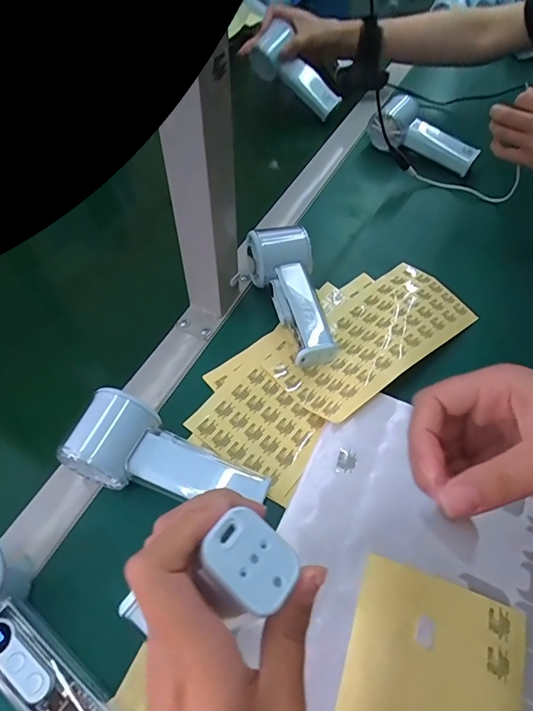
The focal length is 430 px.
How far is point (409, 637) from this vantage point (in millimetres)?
262

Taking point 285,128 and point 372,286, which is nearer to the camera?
point 372,286

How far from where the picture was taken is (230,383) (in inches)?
15.46

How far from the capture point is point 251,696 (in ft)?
0.515

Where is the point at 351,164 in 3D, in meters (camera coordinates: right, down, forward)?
(0.123, -0.277, 0.620)

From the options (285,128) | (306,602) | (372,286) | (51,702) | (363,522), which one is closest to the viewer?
(306,602)

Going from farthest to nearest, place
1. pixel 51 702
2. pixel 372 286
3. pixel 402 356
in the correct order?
pixel 372 286 > pixel 402 356 > pixel 51 702

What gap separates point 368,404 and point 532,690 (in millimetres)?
204

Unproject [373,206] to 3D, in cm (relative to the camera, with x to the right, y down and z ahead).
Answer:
(13.5, -18.9, 54.4)

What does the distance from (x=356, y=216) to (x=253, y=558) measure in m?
0.455

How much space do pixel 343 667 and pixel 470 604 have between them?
91 mm

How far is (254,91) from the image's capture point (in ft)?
2.190

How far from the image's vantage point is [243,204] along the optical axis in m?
0.801

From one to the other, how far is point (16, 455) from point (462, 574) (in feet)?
2.697

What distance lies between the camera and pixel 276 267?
0.424 meters

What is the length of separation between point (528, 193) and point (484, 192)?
0.056 metres

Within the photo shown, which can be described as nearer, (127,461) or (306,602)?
(306,602)

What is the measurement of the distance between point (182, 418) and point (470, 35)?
2.758 feet

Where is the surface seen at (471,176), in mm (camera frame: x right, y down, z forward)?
(272, -237, 568)

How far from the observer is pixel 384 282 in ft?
1.533

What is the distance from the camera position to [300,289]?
0.418 m

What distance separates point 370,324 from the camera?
0.429 m

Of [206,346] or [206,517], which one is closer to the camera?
[206,517]
